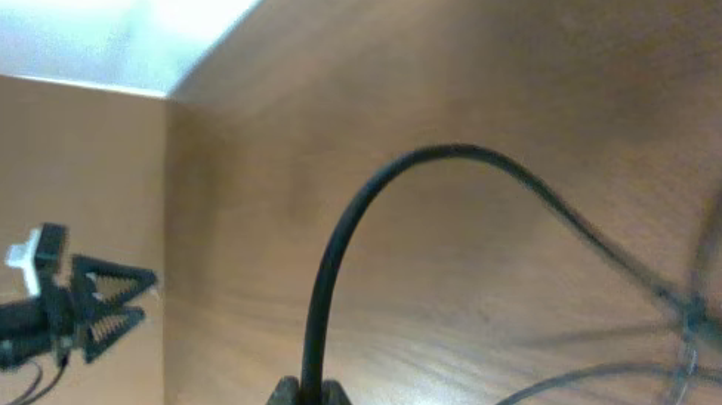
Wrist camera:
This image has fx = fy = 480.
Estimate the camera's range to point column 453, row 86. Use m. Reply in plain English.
0.347 meters or so.
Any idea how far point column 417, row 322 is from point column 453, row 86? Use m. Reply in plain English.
Approximately 0.173 meters.
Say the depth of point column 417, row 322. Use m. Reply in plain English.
Estimated at 0.361 meters.
